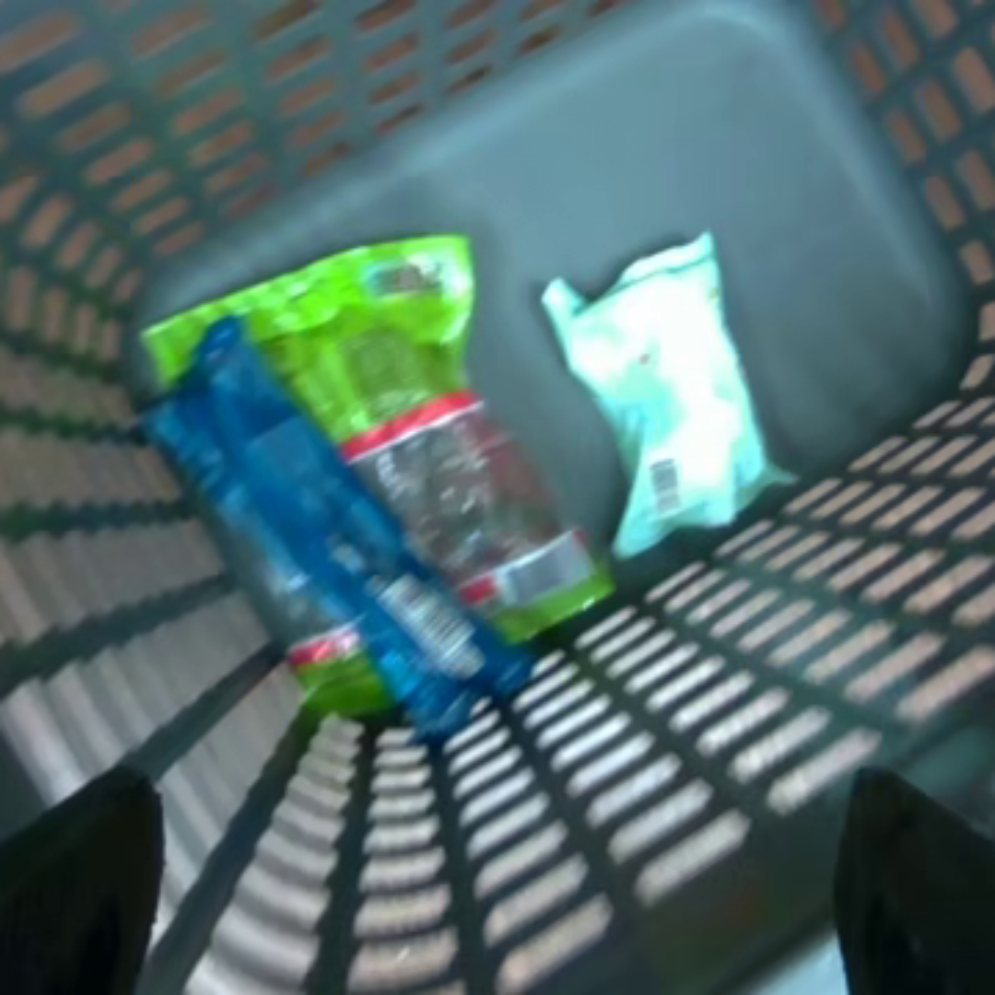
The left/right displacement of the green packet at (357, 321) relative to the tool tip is 5.5 cm to the left.
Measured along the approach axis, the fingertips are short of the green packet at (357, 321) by 30.4 cm.
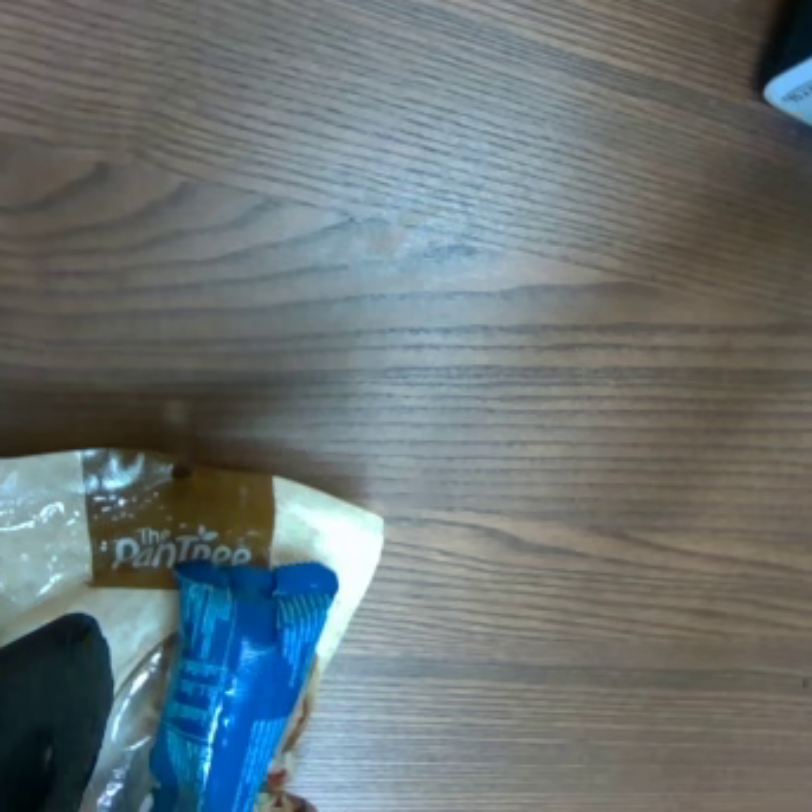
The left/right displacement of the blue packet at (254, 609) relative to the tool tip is 8.9 cm to the left.
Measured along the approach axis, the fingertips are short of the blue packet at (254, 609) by 14.0 cm.
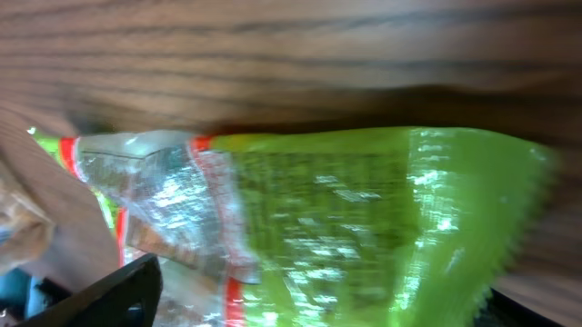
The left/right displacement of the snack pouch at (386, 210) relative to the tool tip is 2.5 cm to the right.
